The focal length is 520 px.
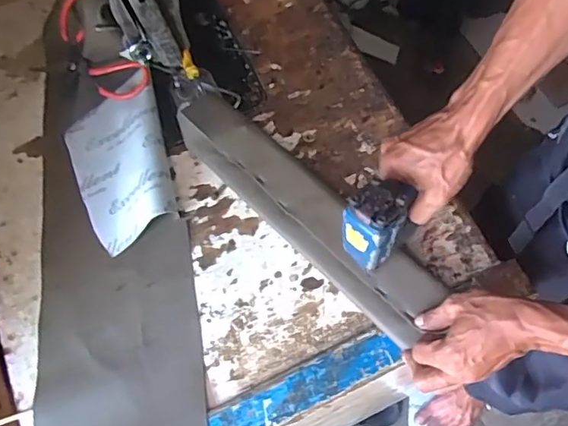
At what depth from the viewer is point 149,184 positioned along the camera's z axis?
2.226 feet

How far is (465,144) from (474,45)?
1.288m

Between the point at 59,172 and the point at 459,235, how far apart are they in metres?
0.539

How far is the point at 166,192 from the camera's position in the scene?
67.0 centimetres

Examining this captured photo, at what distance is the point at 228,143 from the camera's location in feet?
2.275

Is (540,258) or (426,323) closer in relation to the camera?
(426,323)

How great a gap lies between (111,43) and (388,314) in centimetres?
52.8

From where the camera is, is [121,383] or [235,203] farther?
[235,203]

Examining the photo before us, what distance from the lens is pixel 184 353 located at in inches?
24.25

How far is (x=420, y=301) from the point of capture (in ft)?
1.837

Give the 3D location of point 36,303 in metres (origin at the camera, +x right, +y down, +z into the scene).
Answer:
(-0.299, 0.113, 0.667)

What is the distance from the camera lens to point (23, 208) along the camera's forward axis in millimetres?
731

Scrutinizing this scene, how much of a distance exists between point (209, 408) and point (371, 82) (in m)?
0.472

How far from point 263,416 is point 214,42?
53.2cm

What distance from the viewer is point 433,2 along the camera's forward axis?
150.0cm

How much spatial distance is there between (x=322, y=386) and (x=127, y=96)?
485mm

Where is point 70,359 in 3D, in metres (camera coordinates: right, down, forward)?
(-0.244, 0.172, 0.626)

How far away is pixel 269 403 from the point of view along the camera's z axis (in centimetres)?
56.6

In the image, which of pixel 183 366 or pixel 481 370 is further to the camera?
pixel 183 366

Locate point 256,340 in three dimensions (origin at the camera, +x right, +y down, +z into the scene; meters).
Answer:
(-0.029, 0.150, 0.608)

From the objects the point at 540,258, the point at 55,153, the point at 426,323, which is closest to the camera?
the point at 426,323

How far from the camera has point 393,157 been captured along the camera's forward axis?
1.620 feet

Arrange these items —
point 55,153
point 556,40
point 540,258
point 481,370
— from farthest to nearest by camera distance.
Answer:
point 55,153 > point 540,258 > point 481,370 > point 556,40
